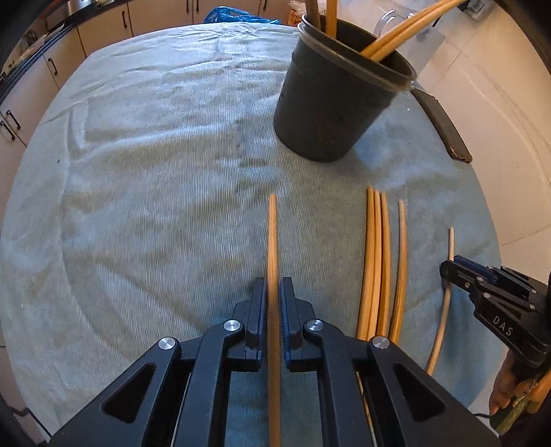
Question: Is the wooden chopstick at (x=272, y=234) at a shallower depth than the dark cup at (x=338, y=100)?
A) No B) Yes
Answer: A

